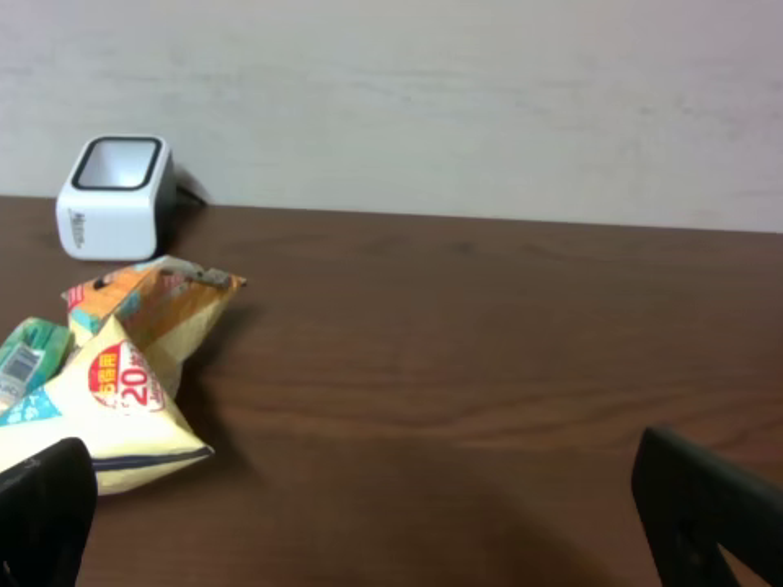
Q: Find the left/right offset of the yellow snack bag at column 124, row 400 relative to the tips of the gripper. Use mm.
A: 101 left
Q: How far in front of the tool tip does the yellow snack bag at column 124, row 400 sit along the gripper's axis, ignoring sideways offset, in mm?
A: 117
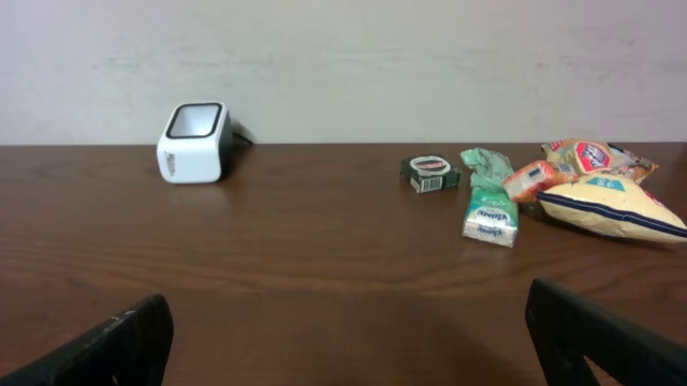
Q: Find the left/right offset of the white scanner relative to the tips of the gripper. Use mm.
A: 203 left
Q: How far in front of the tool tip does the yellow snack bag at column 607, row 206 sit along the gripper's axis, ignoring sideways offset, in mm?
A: 230
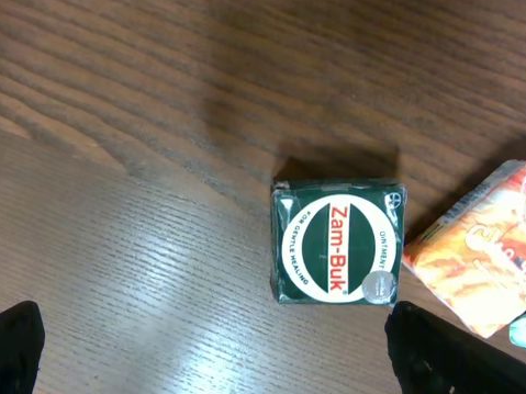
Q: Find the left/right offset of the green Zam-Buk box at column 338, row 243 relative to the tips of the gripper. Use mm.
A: 63 right
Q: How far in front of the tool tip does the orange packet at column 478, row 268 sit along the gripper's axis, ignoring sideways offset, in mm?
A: 65
